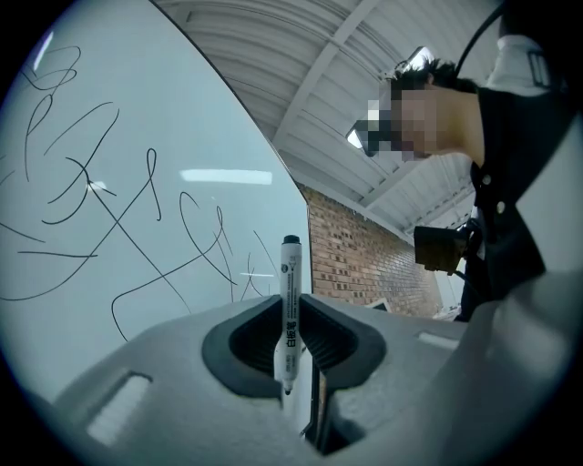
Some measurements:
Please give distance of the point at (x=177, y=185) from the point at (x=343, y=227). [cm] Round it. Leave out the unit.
162
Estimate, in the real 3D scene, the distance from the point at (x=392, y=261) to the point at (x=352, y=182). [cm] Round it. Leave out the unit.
137
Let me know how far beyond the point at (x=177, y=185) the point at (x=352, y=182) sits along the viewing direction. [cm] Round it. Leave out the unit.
183
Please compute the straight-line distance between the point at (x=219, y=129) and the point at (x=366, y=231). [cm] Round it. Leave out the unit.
199
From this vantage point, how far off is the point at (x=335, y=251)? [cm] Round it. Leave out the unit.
133
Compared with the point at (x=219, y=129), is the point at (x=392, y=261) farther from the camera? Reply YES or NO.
YES
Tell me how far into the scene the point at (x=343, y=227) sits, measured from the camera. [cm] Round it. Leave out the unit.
157
